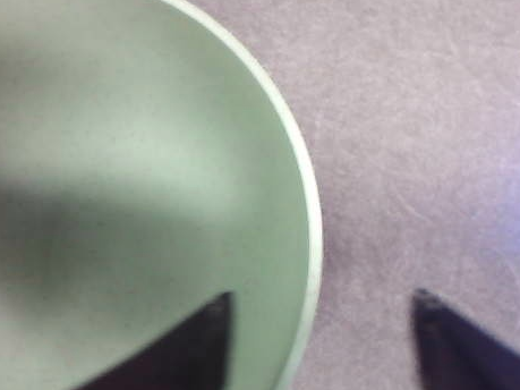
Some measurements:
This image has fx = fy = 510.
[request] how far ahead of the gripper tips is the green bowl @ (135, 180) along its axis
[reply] ~9.1cm.
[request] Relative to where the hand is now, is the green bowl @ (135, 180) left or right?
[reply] Left.
